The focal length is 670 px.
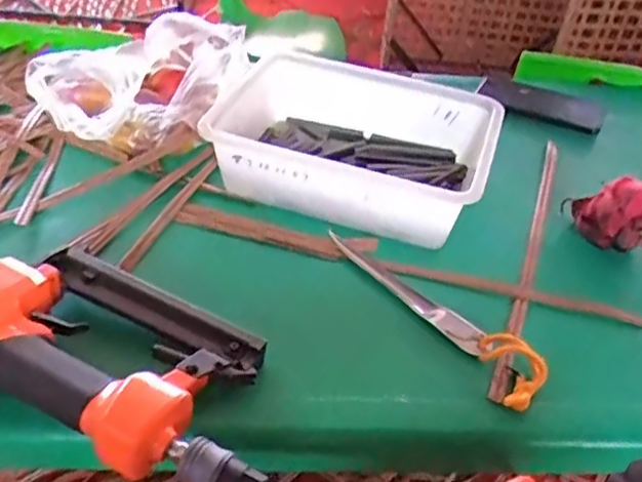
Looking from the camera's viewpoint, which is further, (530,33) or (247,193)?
(530,33)

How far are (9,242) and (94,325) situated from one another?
0.135m

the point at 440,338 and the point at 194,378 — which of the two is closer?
the point at 194,378

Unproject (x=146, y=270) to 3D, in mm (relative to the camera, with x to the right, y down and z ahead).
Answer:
(-158, 26, 603)

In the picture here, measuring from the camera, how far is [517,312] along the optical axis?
57.3cm

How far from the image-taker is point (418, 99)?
2.327 feet

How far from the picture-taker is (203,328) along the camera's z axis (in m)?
0.493

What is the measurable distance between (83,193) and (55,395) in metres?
0.267

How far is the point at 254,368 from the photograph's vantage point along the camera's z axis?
486 millimetres

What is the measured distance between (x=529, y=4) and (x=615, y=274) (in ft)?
4.717

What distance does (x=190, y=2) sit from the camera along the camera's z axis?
2191 mm

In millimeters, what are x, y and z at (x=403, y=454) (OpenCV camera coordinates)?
(60, 155, 486)

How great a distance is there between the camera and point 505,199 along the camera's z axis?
26.85 inches

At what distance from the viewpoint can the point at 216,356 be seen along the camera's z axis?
481 millimetres

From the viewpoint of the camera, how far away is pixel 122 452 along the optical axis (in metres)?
0.403

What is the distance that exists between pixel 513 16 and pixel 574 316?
1517mm

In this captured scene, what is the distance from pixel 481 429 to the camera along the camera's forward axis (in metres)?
0.476

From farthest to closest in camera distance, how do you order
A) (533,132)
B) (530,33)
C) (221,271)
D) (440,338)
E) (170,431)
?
(530,33) > (533,132) > (221,271) > (440,338) > (170,431)

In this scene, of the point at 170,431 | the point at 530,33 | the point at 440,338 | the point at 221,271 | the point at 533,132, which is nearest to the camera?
the point at 170,431

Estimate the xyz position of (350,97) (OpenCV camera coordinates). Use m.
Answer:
(0.033, -0.159, 0.745)

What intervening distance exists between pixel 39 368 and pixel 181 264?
0.187 meters

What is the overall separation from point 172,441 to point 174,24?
489mm

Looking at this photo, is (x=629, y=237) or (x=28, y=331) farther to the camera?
(x=629, y=237)
